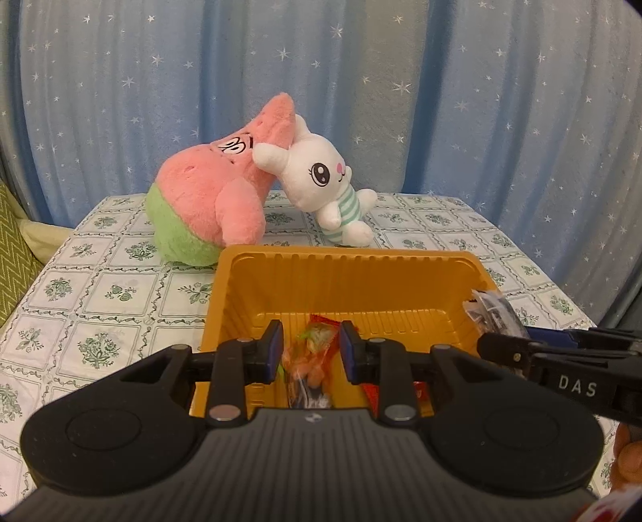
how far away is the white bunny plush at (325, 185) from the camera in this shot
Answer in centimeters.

Estimated at 35.2 centimetres.

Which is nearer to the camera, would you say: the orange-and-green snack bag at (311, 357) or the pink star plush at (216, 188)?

The closer one is the orange-and-green snack bag.

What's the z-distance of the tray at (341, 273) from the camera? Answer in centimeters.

That's 28.6 centimetres.

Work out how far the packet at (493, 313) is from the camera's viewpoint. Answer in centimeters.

It's about 17.2 centimetres away.

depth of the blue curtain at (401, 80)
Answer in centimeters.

Maybe 47.5 centimetres.

